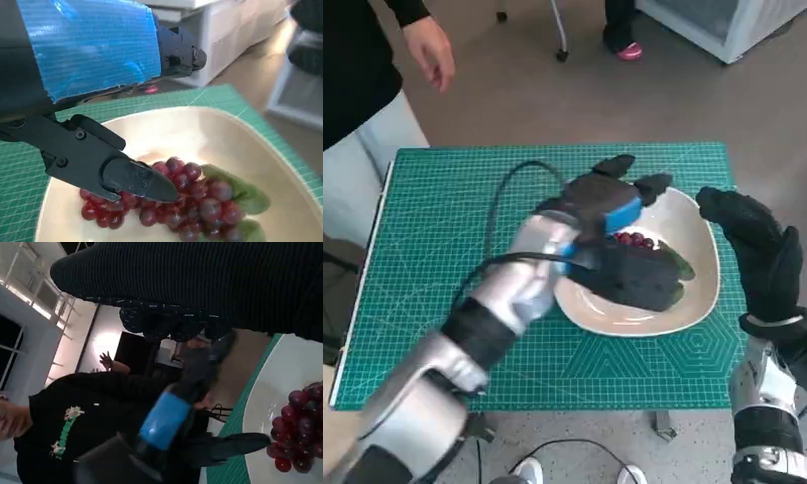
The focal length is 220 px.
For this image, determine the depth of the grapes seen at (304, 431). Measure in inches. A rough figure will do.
8
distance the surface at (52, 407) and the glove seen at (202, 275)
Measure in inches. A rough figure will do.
26
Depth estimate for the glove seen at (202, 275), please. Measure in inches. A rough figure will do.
3
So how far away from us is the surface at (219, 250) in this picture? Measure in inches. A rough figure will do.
3
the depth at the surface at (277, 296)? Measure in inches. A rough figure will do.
3
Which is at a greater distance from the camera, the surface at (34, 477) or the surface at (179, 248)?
surface at (34, 477)
